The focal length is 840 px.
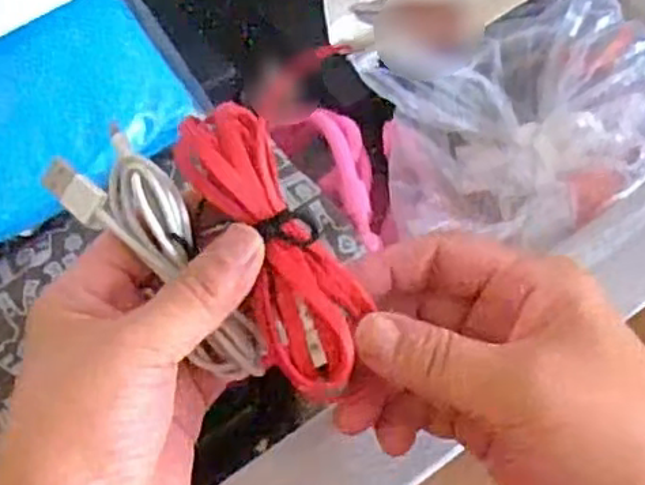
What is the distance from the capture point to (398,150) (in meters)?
0.47

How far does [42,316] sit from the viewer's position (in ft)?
0.87

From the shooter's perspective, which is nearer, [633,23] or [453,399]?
[453,399]

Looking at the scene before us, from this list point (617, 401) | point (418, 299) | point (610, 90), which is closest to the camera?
point (617, 401)

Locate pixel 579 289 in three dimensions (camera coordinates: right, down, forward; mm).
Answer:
(82, 15, 279)

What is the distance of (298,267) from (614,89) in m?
0.27

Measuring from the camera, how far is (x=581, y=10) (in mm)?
489

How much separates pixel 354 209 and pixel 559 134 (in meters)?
0.11

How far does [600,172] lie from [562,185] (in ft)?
0.06

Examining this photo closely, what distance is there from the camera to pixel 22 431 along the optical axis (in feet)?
0.80

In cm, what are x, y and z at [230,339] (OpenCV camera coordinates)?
(-3.2, 3.3, 28.9)

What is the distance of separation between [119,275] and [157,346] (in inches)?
1.56

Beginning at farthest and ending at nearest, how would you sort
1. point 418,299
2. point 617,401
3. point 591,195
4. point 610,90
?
point 610,90 > point 591,195 > point 418,299 > point 617,401

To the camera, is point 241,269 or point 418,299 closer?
point 241,269

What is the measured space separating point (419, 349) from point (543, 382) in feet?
0.12

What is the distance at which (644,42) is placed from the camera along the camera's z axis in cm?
47.6

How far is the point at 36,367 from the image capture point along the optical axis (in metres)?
0.25

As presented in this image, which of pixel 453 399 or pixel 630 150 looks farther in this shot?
pixel 630 150

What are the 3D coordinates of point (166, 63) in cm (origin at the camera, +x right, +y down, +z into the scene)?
(-8.6, -9.8, 45.6)

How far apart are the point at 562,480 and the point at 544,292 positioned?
59mm

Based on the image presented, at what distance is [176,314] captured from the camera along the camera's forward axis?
0.26 metres

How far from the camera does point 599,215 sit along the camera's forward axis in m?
0.41

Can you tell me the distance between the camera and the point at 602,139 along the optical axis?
0.43m
